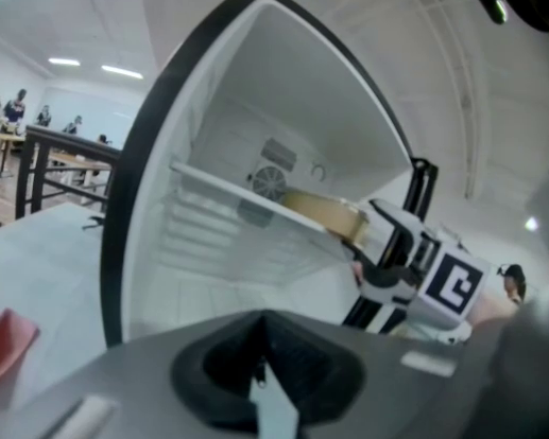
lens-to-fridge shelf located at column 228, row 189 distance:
15 cm
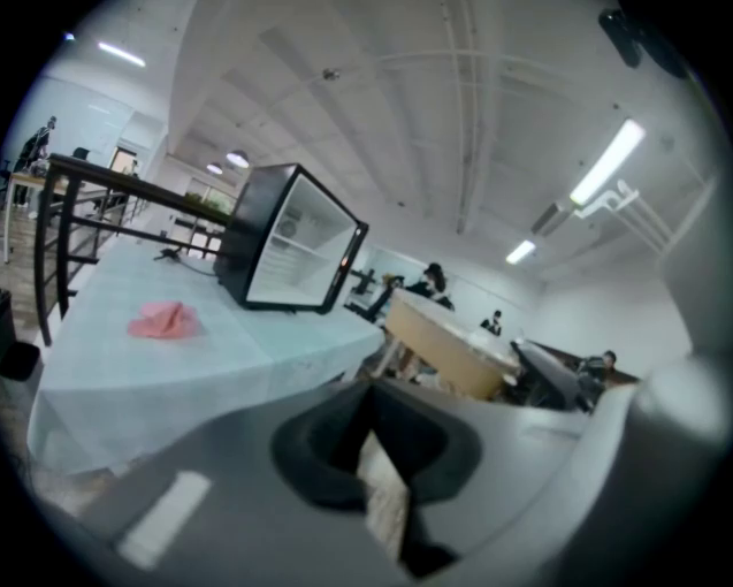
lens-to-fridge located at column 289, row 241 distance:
55 cm
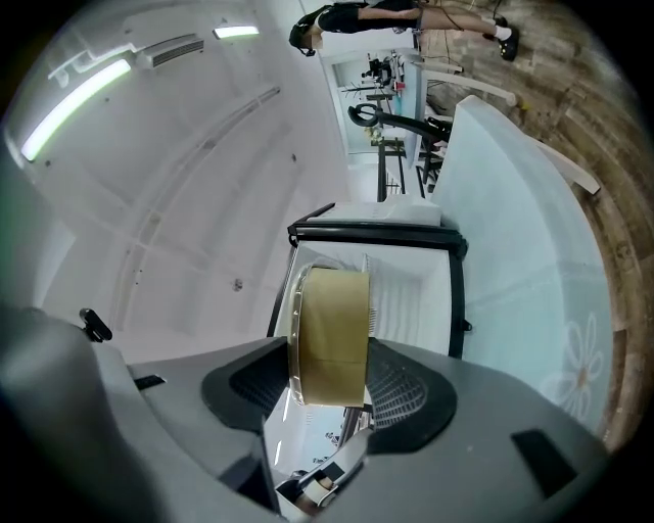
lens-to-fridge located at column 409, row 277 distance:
51 cm
